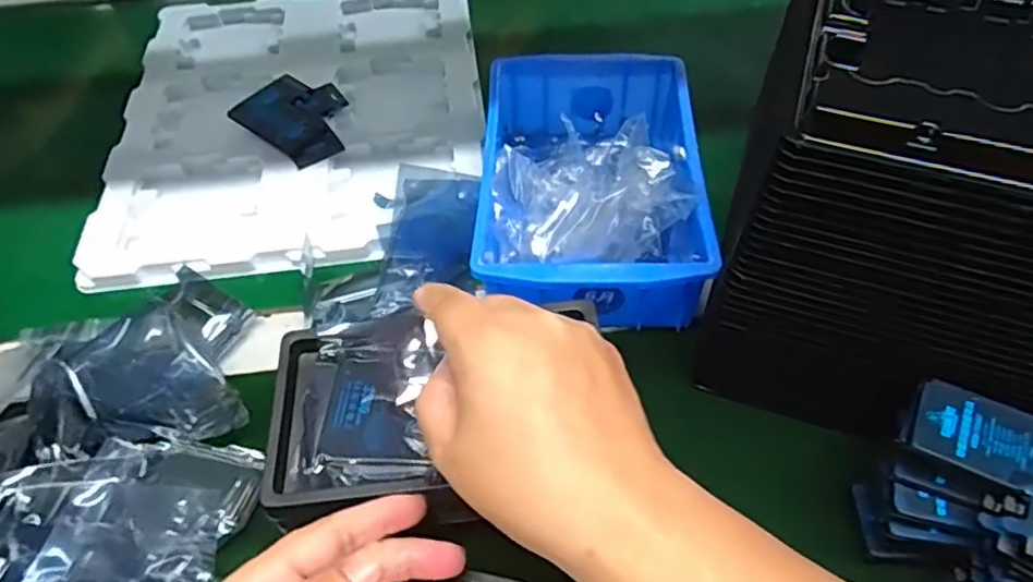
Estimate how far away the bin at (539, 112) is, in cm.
43.3
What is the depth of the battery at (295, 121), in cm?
51.6
